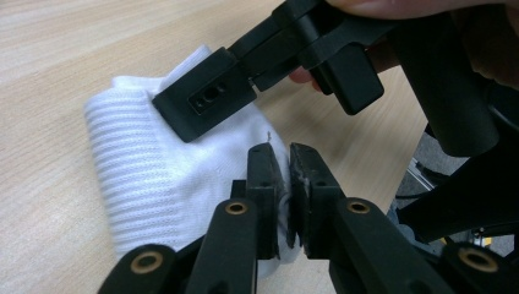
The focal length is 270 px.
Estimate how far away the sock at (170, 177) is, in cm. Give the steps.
Actual span ≈ 7.6 cm
Edge pixels: (102, 194), (284, 149)
Span in pixels = √((284 - 102)² + (194 - 149)²) = 187 px
Depth = focal length × actual span / span in pixels = 270 × 7.6 / 187 = 11.0 cm
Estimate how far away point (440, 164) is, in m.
1.11
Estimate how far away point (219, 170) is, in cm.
10.9
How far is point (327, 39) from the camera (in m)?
0.09
